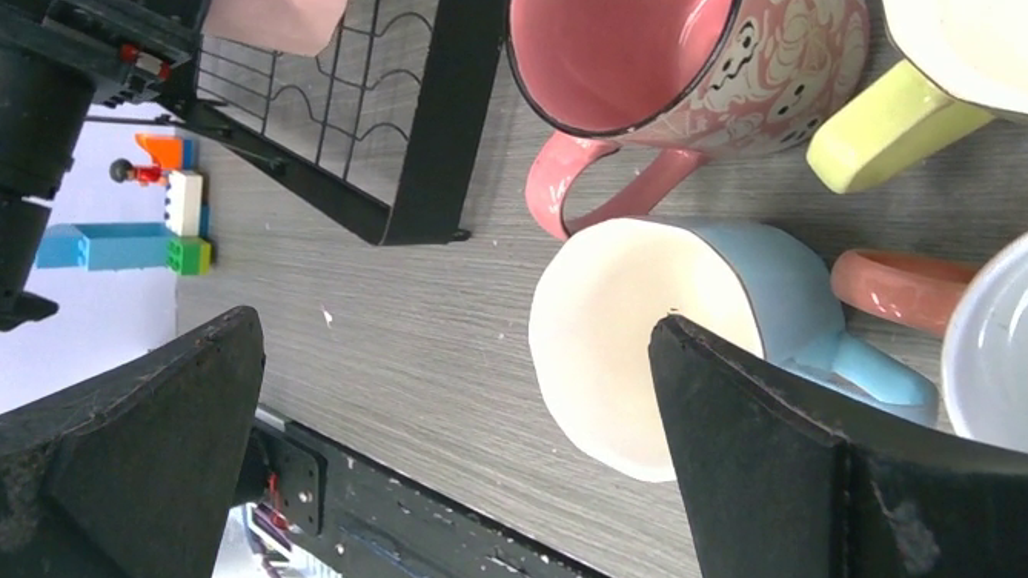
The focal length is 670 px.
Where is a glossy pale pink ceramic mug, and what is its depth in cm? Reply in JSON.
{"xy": [690, 19], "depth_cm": 29.2}
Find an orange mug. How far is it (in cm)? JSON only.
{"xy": [904, 288], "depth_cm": 17.9}
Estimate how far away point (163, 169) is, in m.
0.687
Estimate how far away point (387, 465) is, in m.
0.487
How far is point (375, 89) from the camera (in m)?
0.452
